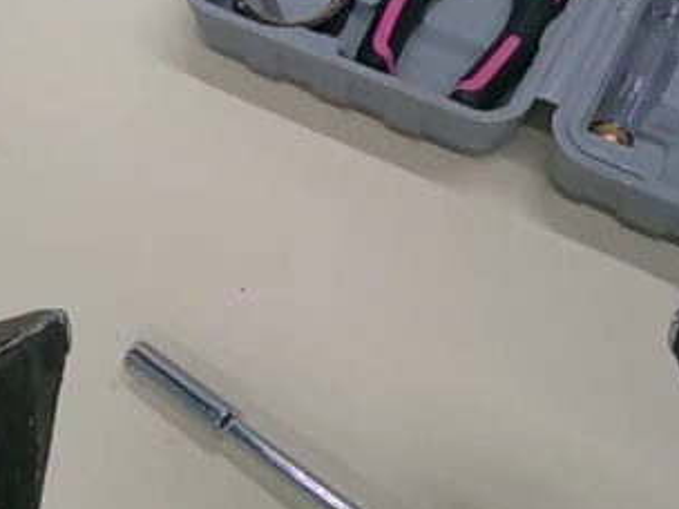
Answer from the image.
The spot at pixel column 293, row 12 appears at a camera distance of 29.7 cm.
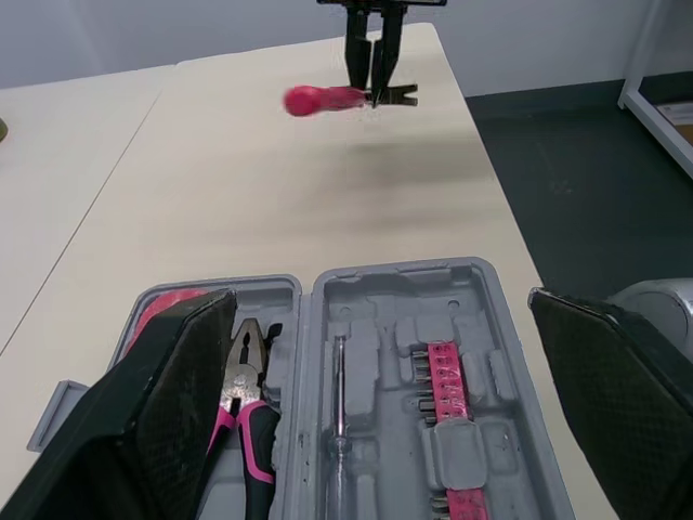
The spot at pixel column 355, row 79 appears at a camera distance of 32.3 cm.
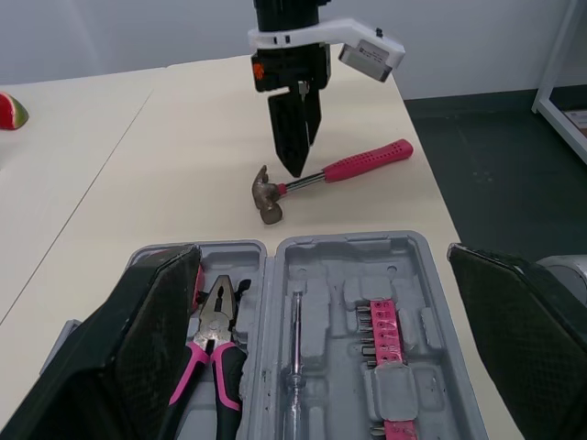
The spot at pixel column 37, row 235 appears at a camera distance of 38.7 cm.
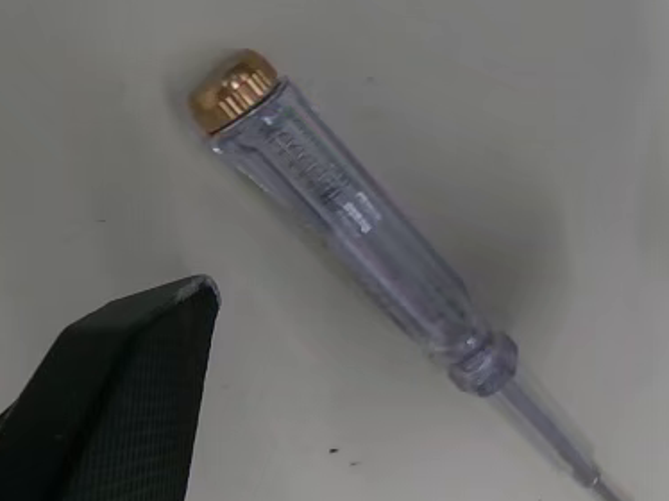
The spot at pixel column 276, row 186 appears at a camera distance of 10.3 cm.
